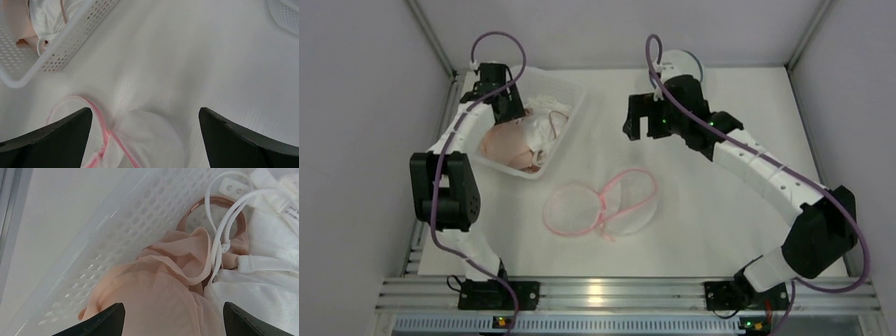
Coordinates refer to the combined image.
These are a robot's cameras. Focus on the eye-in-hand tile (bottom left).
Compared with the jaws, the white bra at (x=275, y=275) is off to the right.
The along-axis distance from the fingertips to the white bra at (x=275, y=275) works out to 1.9 in.
